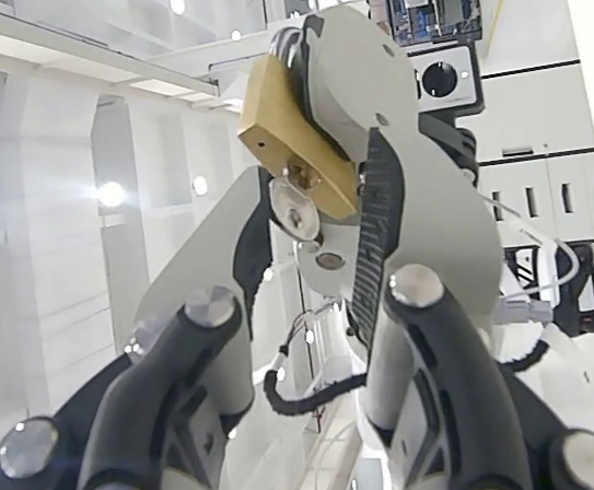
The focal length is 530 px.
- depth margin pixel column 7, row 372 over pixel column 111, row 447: 358.5 cm
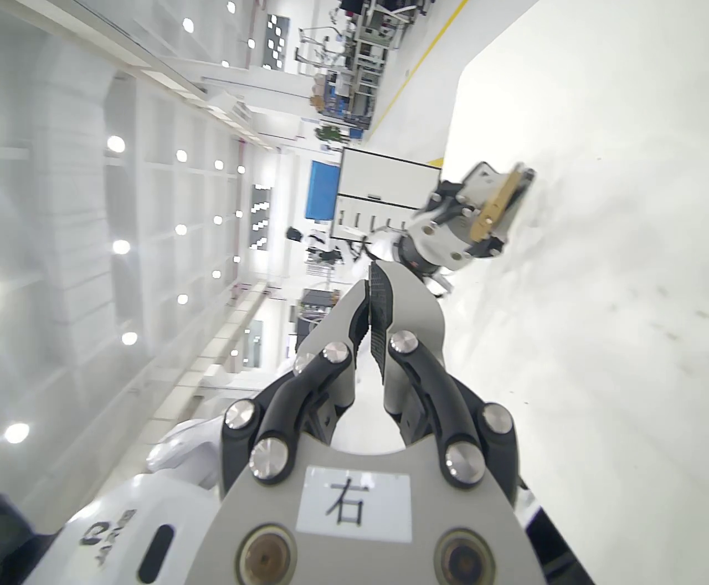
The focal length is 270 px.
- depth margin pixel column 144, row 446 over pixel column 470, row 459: 456.7 cm
